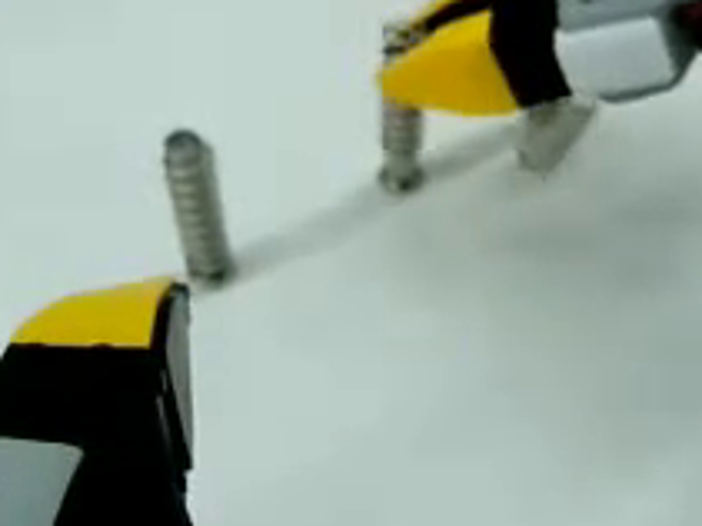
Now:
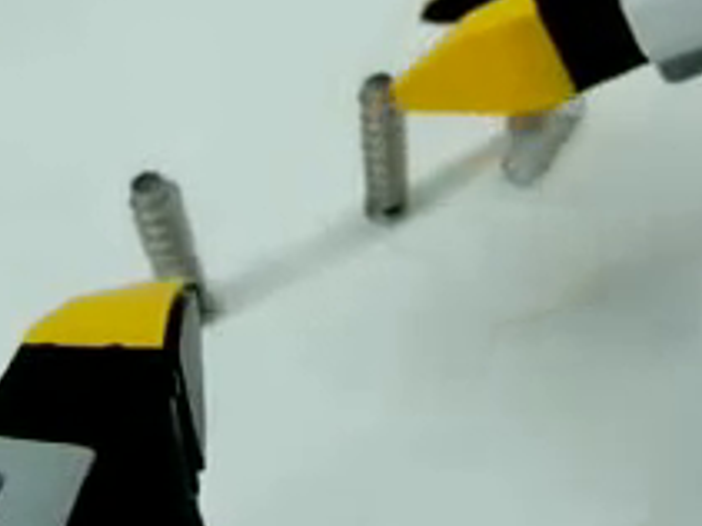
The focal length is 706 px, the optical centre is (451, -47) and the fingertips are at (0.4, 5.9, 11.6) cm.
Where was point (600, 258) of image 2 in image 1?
[606, 245]
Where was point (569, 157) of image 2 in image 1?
[579, 146]
